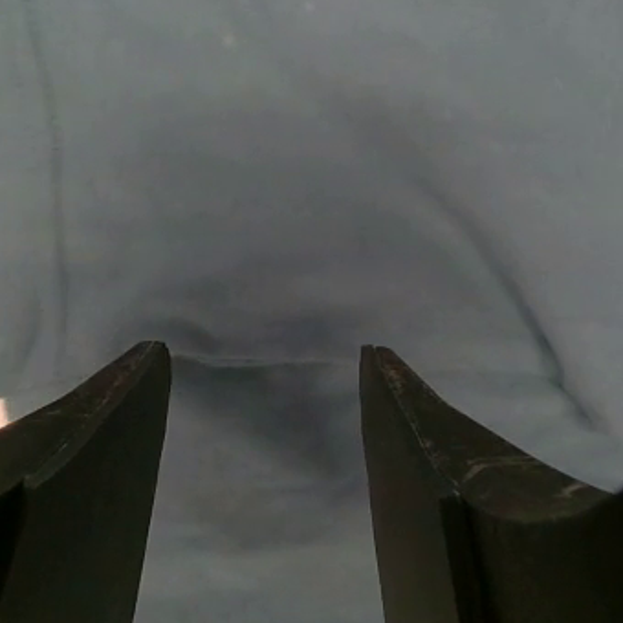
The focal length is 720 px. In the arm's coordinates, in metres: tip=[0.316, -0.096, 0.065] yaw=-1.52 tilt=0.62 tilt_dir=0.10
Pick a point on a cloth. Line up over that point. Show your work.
Cloth: at (539, 142)
Where the gripper would land: (275, 291)
Offset right in the picture ≈ 0.068 m
Offset up in the picture ≈ 0.043 m
Picture right, in the arm's axes = (cos(yaw), sin(yaw)) = (cos(-1.52), sin(-1.52)) = (0.051, -0.999)
Picture up, in the arm's axes = (-sin(yaw), cos(yaw)) = (0.999, 0.051)
Move = offset right × picture right + offset up × picture up = 0.068 × (0.051, -0.999) + 0.043 × (0.999, 0.051) = (0.046, -0.066) m
Target = tip + move = (0.316, -0.096) + (0.046, -0.066) = (0.362, -0.162) m
Distance to move = √(0.046² + (-0.066)²) = 0.080 m
Lined up before the move (within 0.02 m)? 0.080 ≥ 0.02, so no
